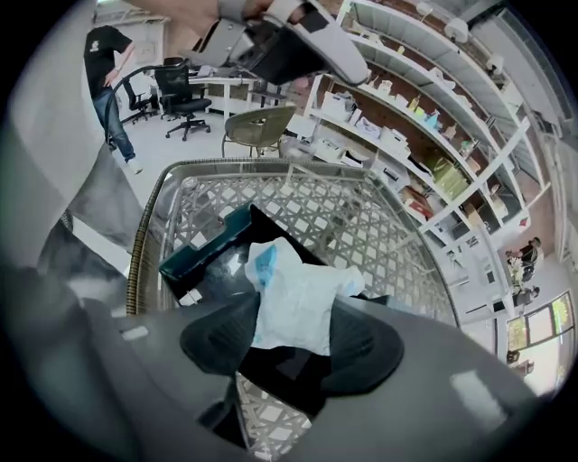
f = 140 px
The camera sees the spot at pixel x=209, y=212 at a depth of 21 centimeters.
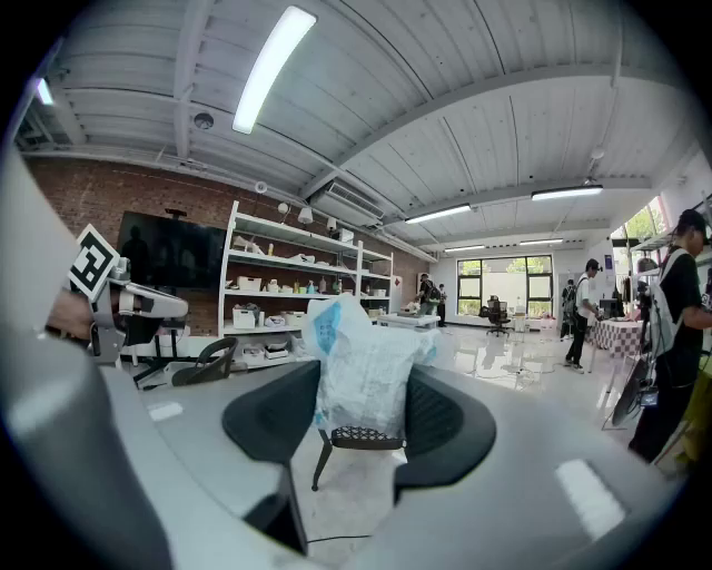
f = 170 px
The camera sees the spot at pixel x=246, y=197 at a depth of 209 centimeters.
